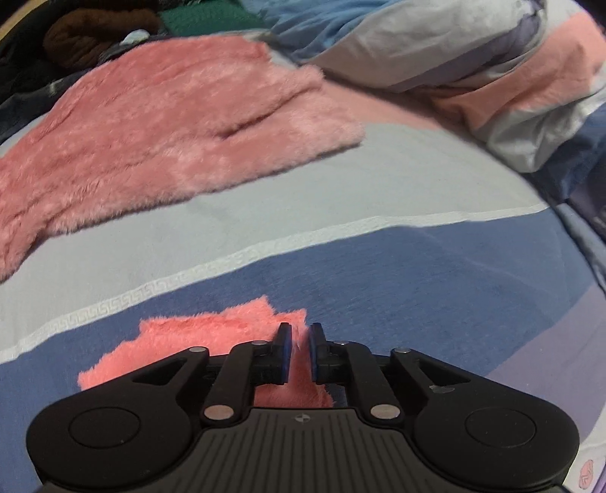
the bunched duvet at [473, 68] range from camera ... 10.7 inches
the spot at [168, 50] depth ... 12.4 inches
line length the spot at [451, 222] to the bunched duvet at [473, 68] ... 9.9 inches
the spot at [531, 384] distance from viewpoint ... 6.6 inches
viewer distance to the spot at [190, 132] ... 9.2 inches
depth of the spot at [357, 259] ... 8.4 inches
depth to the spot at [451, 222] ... 9.9 inches
